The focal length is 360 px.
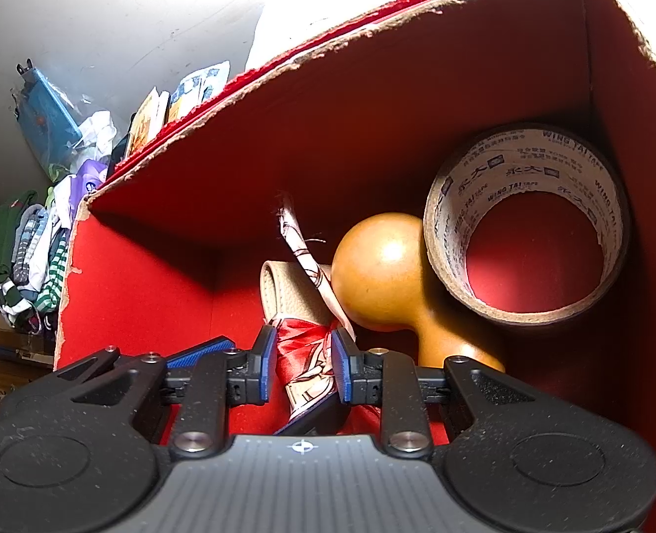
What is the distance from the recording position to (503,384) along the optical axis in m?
0.08

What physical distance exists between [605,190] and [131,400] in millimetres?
168

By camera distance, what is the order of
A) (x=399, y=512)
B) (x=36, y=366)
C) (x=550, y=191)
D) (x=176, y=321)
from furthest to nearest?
1. (x=36, y=366)
2. (x=176, y=321)
3. (x=550, y=191)
4. (x=399, y=512)

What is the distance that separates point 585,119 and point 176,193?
0.707ft

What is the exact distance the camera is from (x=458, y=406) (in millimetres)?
76

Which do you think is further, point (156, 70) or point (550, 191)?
point (156, 70)

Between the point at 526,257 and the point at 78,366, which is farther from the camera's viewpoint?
the point at 526,257

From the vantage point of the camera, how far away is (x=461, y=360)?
0.09m

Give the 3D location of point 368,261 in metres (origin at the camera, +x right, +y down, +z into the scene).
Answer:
(0.018, -0.002, 0.163)

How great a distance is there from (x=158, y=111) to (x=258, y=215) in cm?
35.1

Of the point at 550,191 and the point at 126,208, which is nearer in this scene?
the point at 550,191

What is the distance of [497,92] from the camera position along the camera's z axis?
0.381 feet

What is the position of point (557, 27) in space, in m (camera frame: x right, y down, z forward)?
(0.074, -0.073, 0.081)

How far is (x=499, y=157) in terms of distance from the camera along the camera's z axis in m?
0.15

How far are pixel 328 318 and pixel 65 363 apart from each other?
0.566ft

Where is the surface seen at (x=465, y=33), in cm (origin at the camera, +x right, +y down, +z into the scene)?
(4.5, -7.1, 9.2)

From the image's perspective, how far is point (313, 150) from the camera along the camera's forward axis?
0.16 meters

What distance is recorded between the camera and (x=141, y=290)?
24.8 centimetres

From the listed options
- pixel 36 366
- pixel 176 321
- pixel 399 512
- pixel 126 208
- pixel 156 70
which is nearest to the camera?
pixel 399 512

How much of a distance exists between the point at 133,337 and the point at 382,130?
216 mm

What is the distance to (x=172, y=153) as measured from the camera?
0.524 feet

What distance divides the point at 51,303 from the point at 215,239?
21.50 inches

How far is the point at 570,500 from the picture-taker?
0.04 meters
